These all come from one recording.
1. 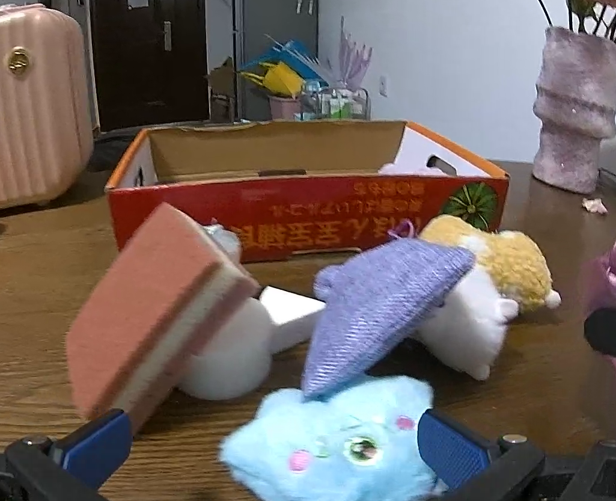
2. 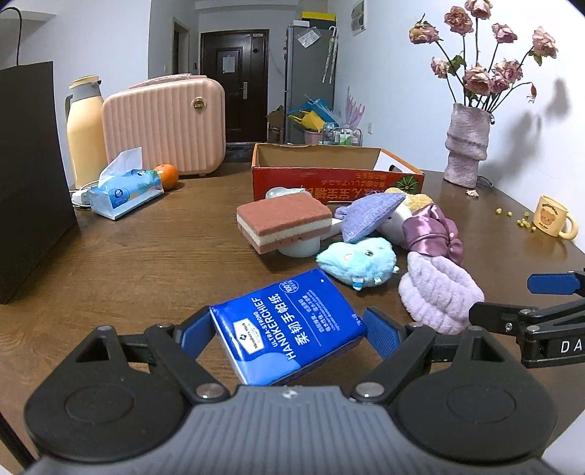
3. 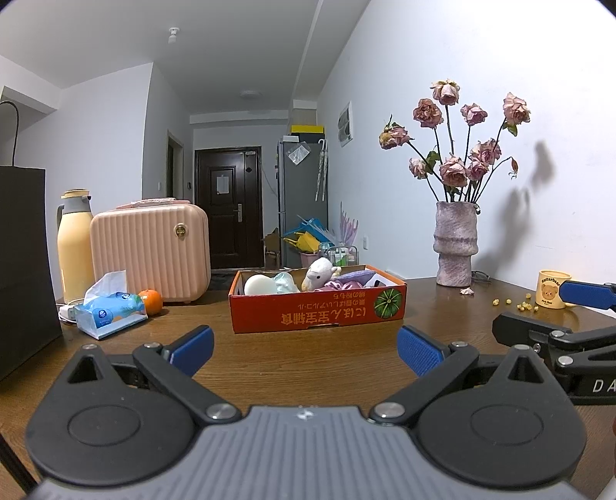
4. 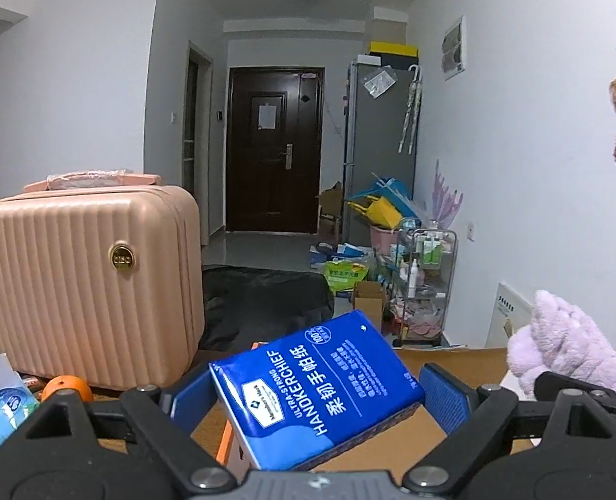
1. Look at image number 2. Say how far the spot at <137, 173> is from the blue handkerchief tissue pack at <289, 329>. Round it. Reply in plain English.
Taking depth into account, the spot at <137, 173> and the blue handkerchief tissue pack at <289, 329> are 50 cm apart.
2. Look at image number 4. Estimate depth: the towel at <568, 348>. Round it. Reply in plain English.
The photo places the towel at <568, 348> at a depth of 15 cm.
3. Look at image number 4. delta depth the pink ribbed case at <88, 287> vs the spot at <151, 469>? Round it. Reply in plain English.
The range offset of the pink ribbed case at <88, 287> beyond the spot at <151, 469> is 29 cm.
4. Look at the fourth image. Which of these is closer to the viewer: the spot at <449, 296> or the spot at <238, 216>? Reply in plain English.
Of the two, the spot at <449, 296> and the spot at <238, 216>, the one nearest the camera is the spot at <449, 296>.
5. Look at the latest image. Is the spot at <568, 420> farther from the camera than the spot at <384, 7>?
No
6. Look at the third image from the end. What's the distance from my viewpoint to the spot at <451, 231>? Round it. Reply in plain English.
The spot at <451, 231> sits 30 cm from the camera.
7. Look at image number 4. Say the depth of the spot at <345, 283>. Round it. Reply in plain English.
The z-distance from the camera to the spot at <345, 283> is 254 cm.
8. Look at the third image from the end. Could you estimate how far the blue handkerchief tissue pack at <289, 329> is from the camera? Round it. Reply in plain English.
The blue handkerchief tissue pack at <289, 329> lies at roughly 13 cm from the camera.
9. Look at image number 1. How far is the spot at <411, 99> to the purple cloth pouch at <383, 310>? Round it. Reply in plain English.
The real-world distance between the spot at <411, 99> and the purple cloth pouch at <383, 310> is approximately 162 cm.
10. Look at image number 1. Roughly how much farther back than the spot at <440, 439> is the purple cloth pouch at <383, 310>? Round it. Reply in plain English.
Seen from the camera, the purple cloth pouch at <383, 310> lies further off than the spot at <440, 439> by about 7 cm.
